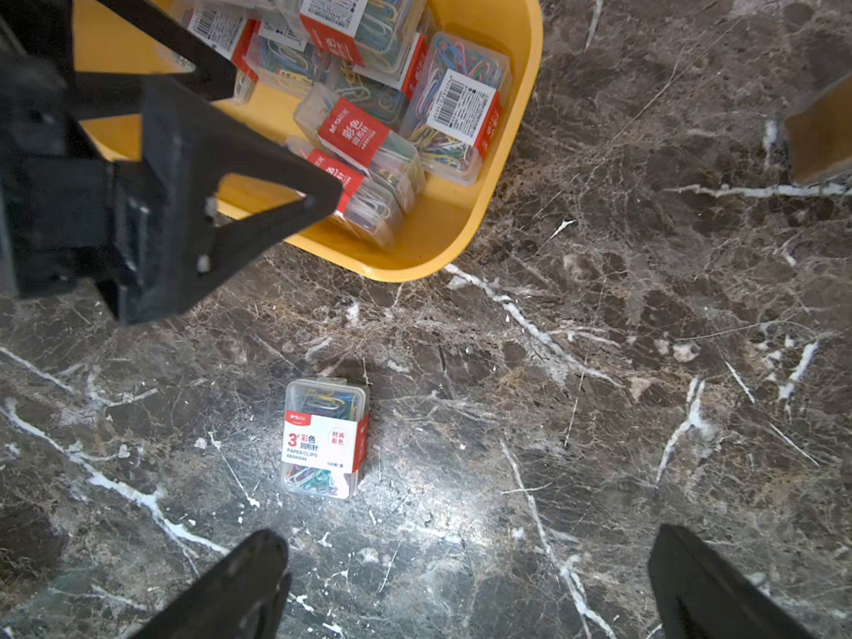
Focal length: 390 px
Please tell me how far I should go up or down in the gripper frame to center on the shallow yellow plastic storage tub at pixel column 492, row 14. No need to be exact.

5 inches up

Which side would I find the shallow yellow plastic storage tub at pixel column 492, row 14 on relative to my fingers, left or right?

right

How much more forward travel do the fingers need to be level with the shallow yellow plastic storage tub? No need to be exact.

8 inches

